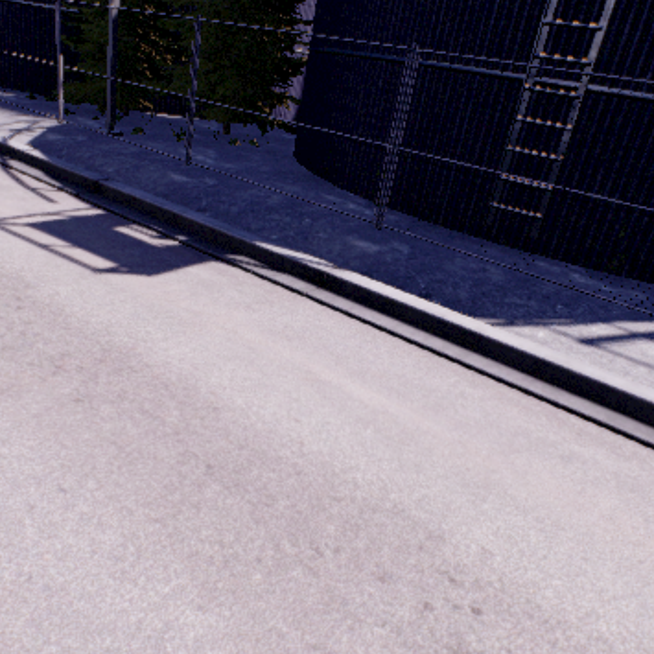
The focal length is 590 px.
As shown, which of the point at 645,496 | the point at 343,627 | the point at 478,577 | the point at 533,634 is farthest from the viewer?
the point at 645,496

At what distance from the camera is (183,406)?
4.82 m

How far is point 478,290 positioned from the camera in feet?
29.6

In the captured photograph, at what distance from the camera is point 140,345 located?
561cm

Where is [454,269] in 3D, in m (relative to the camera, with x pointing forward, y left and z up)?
(9.56, -2.02, 0.92)

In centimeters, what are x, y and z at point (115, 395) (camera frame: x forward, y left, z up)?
(478, 175, -56)

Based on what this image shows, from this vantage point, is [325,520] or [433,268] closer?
[325,520]

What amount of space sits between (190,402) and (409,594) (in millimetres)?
2328

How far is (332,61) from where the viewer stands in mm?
14158

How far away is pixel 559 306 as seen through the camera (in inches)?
345

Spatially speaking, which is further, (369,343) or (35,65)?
(35,65)

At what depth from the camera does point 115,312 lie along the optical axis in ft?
20.2

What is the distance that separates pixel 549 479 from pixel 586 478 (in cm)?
36

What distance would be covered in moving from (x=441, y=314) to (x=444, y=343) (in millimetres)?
402

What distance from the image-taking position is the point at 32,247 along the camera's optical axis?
24.4 ft

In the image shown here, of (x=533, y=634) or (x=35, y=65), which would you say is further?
(x=35, y=65)

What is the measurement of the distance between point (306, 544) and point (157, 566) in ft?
3.00

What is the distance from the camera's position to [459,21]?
1102cm

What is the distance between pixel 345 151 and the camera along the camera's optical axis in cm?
1382

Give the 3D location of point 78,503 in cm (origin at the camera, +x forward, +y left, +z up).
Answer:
(363, 156, -111)

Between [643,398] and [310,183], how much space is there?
32.1ft

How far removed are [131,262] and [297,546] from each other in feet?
16.6

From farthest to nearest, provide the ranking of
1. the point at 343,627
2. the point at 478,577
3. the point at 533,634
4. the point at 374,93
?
the point at 374,93, the point at 478,577, the point at 533,634, the point at 343,627
